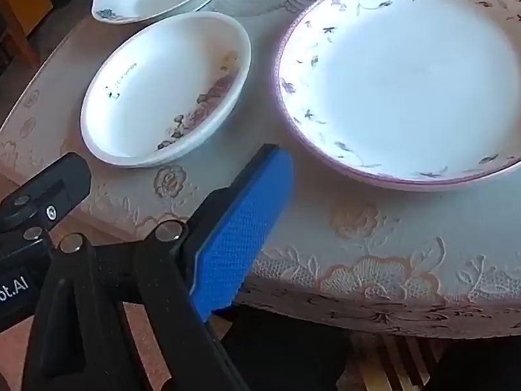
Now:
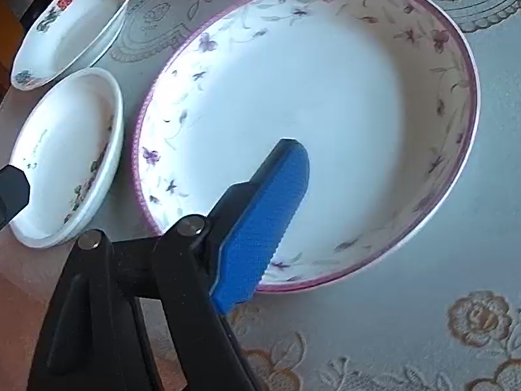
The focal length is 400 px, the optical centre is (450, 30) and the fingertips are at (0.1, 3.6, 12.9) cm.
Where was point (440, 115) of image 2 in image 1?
out of view
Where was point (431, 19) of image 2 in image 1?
out of view
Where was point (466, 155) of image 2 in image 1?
out of view
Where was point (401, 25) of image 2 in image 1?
[513, 10]
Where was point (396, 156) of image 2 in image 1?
[519, 100]
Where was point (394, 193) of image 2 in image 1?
out of view
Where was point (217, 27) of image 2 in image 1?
out of view
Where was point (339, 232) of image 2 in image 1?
[478, 151]
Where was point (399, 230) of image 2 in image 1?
out of view
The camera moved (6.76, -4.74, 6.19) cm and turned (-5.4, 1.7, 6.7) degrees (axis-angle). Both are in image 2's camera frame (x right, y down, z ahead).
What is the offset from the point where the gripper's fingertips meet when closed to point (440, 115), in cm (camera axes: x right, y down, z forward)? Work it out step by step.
Match in image 1: out of view, so can't triangulate
Estimated depth: about 20.3 cm
Right of the camera = (x - centre x) * depth / focal length = (440 - 450) * 20.3 / 400 = -0.5 cm
Down from the camera = (y - centre y) * depth / focal length = (115 - 30) * 20.3 / 400 = 4.3 cm
Offset = (right, down, depth) - fingertips = (-0.5, 4.3, 20.3) - (0.1, 3.6, 12.9) = (-0.6, 0.7, 7.4) cm
Would closing now pinch that exact spot? no
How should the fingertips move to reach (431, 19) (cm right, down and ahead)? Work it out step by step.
Match in image 1: out of view, so can't triangulate
Estimated depth: about 23.7 cm
Right of the camera = (x - centre x) * depth / focal length = (431 - 450) * 23.7 / 400 = -1.1 cm
Down from the camera = (y - centre y) * depth / focal length = (19 - 30) * 23.7 / 400 = -0.7 cm
Offset = (right, down, depth) - fingertips = (-1.1, -0.7, 23.7) - (0.1, 3.6, 12.9) = (-1.2, -4.3, 10.8) cm
Would closing now pinch that exact spot? no
